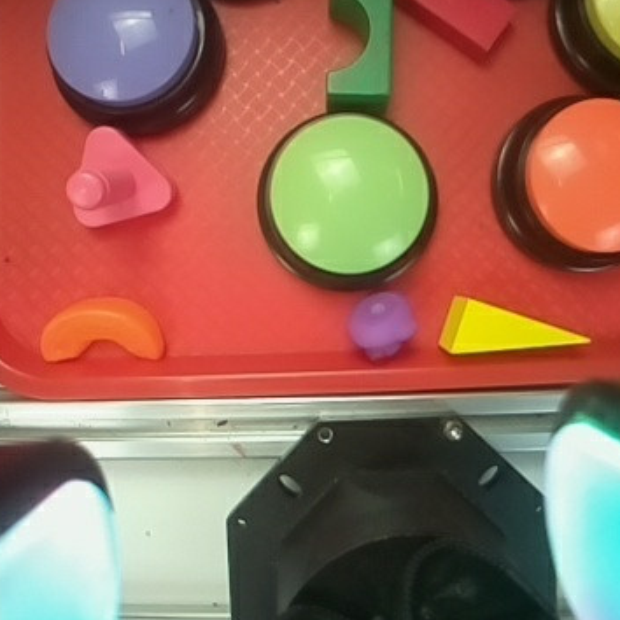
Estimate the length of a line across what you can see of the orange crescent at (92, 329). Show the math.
Physical size ≈ 5.4 cm
Edges: (44, 330), (159, 328)
Size in pixels = √((159 - 44)² + (330 - 328)²) = 115 px
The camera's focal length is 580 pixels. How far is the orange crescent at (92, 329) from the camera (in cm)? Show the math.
Depth = focal length × physical size / size in pixels = 580 × 5.4 / 115 = 27.2 cm
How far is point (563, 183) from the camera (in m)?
0.27
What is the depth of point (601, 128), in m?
0.27
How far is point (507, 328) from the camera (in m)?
0.27
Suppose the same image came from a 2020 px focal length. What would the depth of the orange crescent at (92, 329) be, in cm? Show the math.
Depth = focal length × physical size / size in pixels = 2020 × 5.4 / 115 = 94.9 cm
